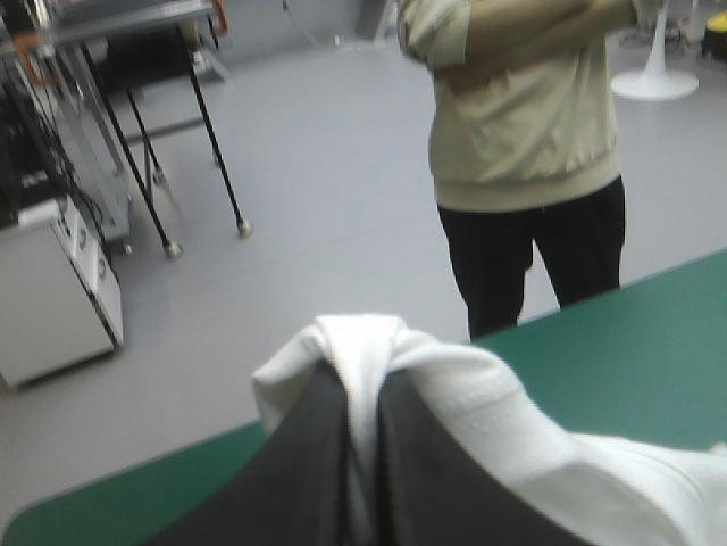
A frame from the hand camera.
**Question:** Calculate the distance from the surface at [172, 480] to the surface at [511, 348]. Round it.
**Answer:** 0.48 metres

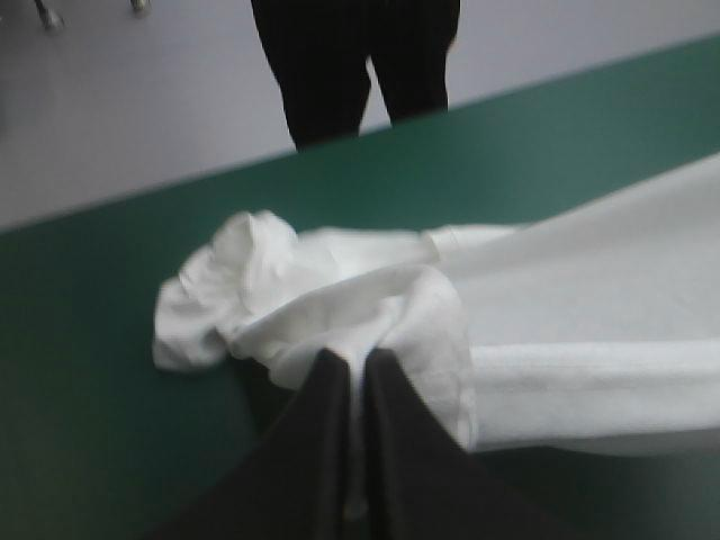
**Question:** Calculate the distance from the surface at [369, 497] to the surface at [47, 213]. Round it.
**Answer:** 1.97 metres

